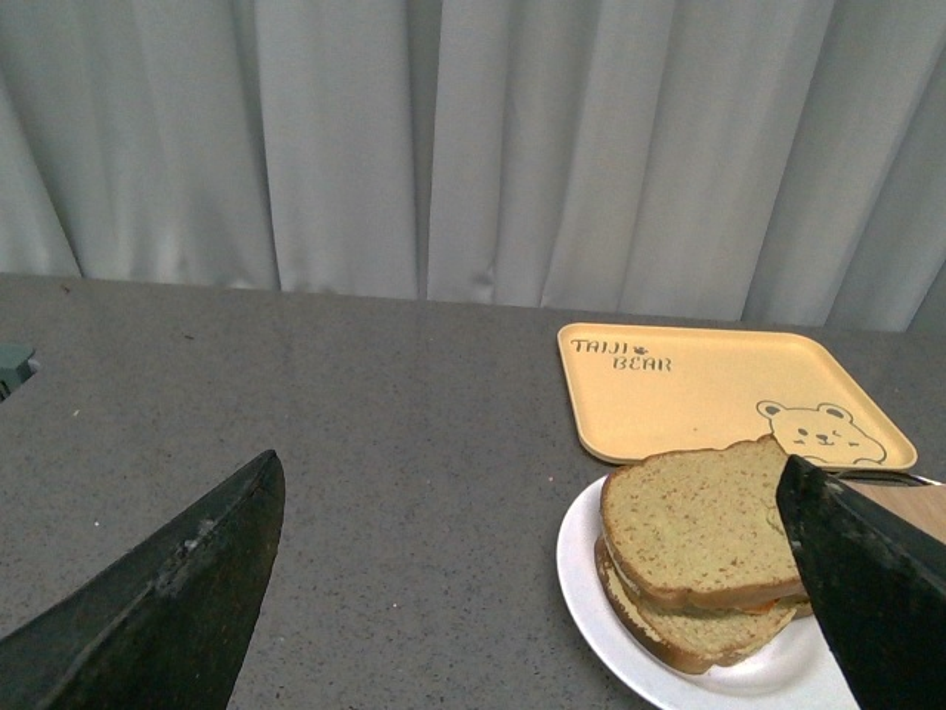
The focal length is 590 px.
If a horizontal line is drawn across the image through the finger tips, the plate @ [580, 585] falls below it.
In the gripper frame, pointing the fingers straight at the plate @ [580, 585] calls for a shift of 6.0 cm to the right and 23.9 cm down.
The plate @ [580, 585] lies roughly 30.3 cm from the fingertips.
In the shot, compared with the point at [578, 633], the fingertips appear higher.
